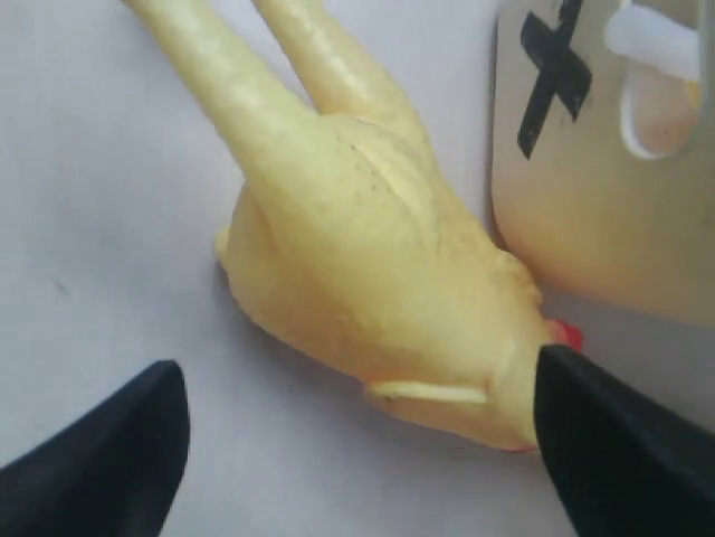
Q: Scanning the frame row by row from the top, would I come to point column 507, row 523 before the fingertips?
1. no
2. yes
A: 1
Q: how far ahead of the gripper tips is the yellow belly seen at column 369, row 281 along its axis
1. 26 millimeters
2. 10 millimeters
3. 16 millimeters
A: 1
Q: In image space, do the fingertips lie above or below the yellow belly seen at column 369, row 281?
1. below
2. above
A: 1
